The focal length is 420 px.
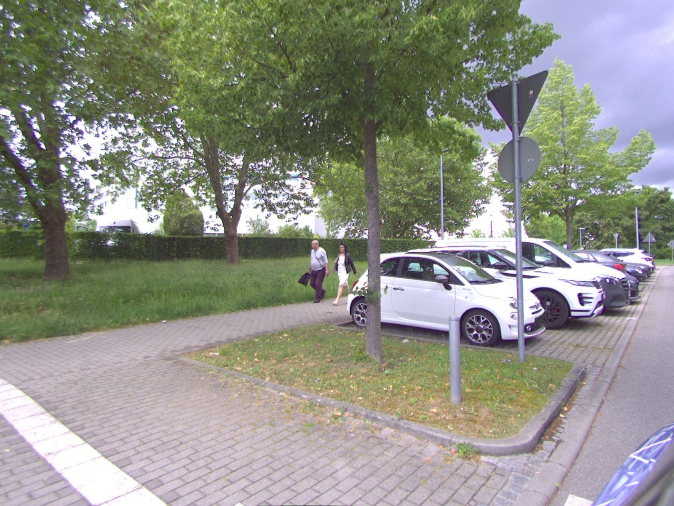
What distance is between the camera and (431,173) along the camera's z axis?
2877 cm

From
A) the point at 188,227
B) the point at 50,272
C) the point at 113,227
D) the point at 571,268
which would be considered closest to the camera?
the point at 571,268

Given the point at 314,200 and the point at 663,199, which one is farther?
the point at 663,199

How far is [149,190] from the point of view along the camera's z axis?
73.4 ft

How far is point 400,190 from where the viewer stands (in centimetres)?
3117

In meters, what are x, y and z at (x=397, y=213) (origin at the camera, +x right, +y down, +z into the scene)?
(4.74, -2.99, 33.63)

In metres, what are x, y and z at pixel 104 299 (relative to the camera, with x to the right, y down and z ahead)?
(-5.44, 1.05, 9.41)

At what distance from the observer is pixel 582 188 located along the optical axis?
57.3 feet

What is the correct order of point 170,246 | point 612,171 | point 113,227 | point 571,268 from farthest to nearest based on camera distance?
point 170,246 > point 113,227 > point 612,171 > point 571,268

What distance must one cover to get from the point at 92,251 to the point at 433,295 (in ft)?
57.8

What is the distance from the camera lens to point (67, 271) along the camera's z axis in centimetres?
1538

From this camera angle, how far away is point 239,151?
18.5 ft

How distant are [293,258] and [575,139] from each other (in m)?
14.5

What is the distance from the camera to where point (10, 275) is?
1378 cm

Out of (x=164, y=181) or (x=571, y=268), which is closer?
(x=571, y=268)

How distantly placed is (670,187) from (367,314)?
72226 mm

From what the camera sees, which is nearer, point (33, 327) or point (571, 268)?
point (33, 327)

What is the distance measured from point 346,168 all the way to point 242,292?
15.4 m

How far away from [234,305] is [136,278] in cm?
449

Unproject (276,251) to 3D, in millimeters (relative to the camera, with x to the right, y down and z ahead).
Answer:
(-3946, -106, 26846)

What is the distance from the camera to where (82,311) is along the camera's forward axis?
8397 millimetres

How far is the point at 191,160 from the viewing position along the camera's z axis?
81.9 feet

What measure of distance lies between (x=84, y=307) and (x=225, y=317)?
2.97m
